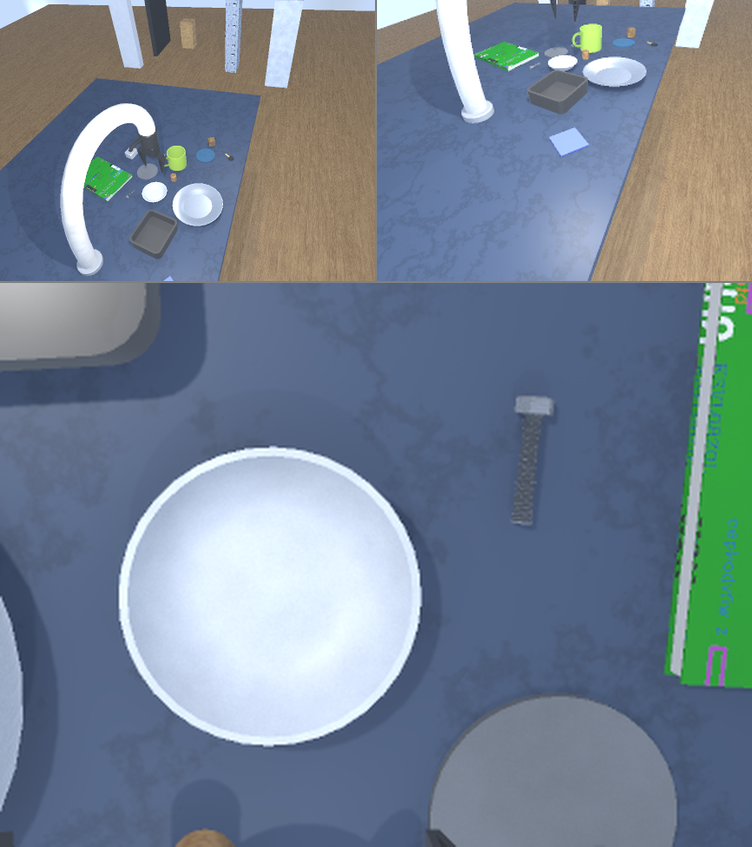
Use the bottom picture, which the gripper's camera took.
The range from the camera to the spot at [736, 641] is 32.6 centimetres.
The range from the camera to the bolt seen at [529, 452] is 30.6 centimetres.
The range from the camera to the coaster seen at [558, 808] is 33.8 centimetres.
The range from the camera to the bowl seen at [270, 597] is 30.7 centimetres.
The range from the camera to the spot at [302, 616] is 31.0 centimetres.
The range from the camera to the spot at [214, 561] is 30.1 centimetres.
